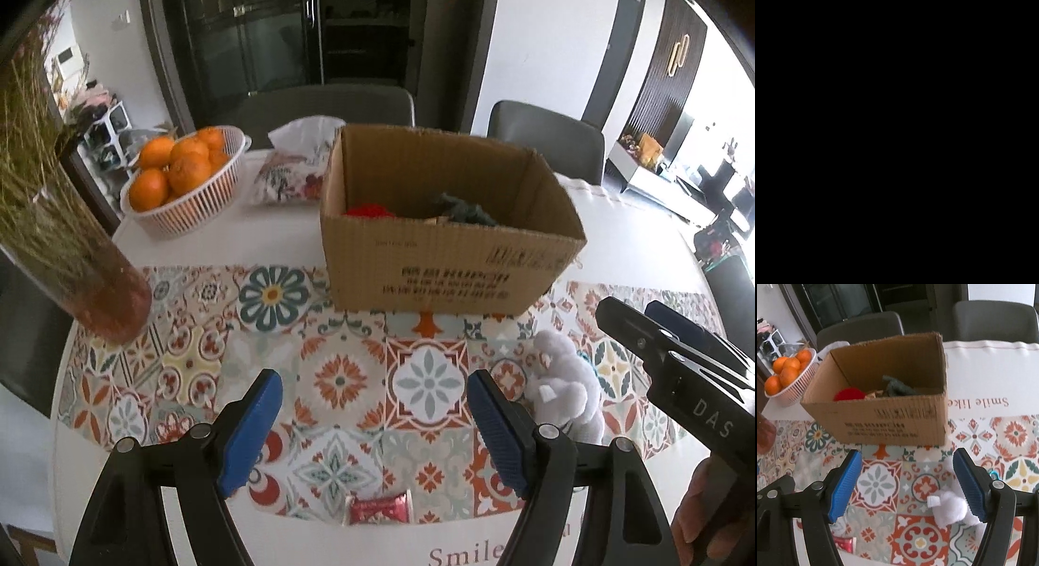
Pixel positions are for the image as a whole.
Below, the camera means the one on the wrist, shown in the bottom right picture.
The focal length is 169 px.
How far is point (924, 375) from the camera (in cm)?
35.5
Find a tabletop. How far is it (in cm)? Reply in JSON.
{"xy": [1027, 372], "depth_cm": 37.2}
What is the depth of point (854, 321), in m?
0.53
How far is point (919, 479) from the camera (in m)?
0.28
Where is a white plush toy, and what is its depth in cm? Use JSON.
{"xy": [949, 504], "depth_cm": 18.8}
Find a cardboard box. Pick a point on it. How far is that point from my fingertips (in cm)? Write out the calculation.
Where the fingertips would meet: pixel (907, 453), depth: about 12.9 cm
Cardboard box: pixel (888, 419), depth: about 23.8 cm
Ahead = object depth - fingertip depth = 23.8 - 12.9 = 10.9 cm
Right of the fingertips: about -2.7 cm
Down from the fingertips: about -1.9 cm
Total distance = sqrt(ahead^2 + right^2 + down^2) = sqrt(10.9^2 + (-2.7)^2 + (-1.9)^2) = 11.4 cm
